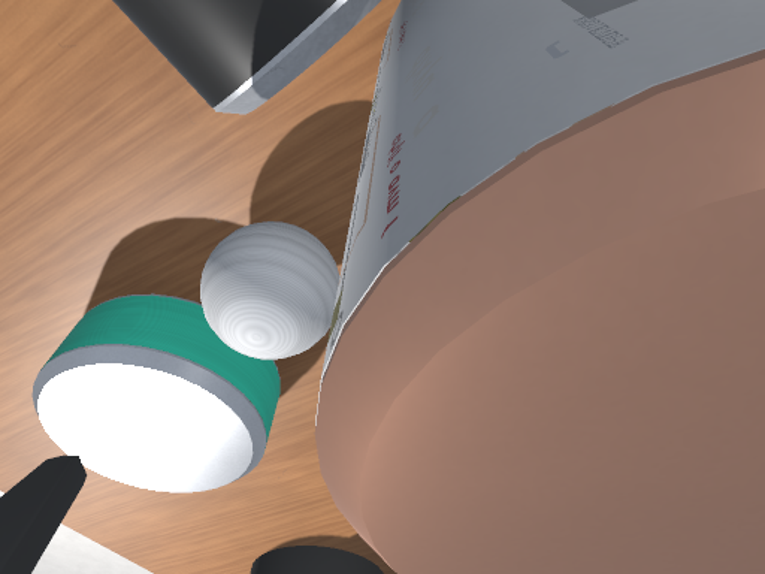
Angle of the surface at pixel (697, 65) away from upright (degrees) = 2
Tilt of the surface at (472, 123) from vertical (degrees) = 0
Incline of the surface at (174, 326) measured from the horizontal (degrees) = 90
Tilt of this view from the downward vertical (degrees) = 38
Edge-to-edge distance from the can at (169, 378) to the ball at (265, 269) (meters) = 0.015
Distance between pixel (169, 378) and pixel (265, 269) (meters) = 0.059
